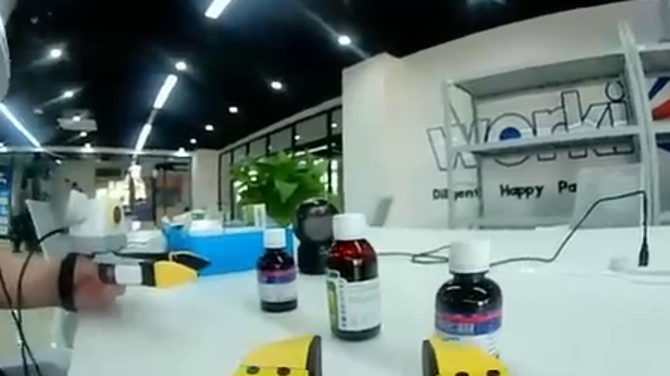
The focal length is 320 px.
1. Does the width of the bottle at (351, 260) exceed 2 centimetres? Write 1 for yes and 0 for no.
1
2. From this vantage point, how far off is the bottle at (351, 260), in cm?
26.7
